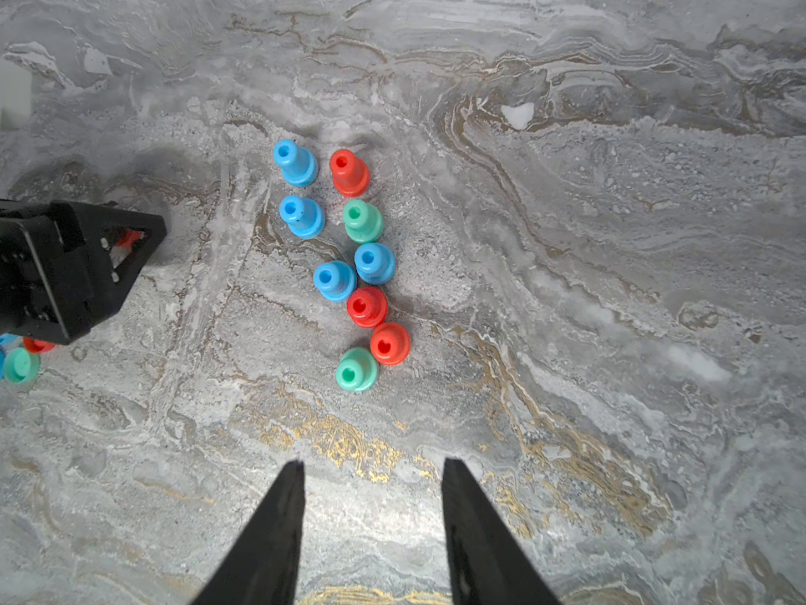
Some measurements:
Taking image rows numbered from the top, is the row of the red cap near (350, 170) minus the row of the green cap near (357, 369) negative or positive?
negative
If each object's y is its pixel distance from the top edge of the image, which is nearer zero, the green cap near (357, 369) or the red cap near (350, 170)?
the red cap
